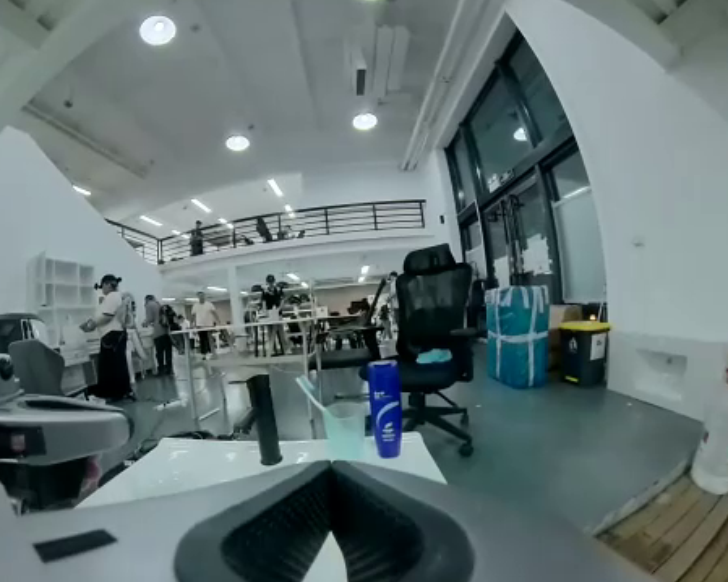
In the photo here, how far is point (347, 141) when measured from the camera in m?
5.59

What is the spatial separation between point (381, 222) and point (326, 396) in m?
4.96

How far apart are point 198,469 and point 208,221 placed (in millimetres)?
7354

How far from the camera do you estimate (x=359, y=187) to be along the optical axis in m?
6.21

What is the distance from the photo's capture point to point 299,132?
16.990 feet

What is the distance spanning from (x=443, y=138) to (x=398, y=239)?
8.064 ft

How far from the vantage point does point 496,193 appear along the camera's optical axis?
3814mm

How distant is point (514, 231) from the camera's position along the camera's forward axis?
357.1cm

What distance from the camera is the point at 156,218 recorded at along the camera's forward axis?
573.1cm

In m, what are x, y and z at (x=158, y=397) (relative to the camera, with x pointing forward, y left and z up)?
(2.013, 2.304, -1.118)

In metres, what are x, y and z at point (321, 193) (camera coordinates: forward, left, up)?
(6.106, 1.024, 2.490)

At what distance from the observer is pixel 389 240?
587.7 cm

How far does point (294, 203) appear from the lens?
6.05m

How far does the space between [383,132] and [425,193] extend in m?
1.80

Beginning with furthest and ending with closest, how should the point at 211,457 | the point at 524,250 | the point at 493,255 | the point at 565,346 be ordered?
the point at 493,255
the point at 524,250
the point at 565,346
the point at 211,457

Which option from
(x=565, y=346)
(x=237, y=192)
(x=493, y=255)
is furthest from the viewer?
(x=237, y=192)

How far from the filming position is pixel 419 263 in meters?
1.64

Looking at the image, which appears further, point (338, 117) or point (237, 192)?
point (237, 192)

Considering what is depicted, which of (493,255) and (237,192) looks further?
(237,192)

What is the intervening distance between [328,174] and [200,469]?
22.085ft

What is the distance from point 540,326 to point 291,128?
589.7cm

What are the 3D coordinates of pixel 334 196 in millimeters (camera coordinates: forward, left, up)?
(6122, 700, 2390)

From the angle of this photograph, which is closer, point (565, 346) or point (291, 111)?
point (565, 346)
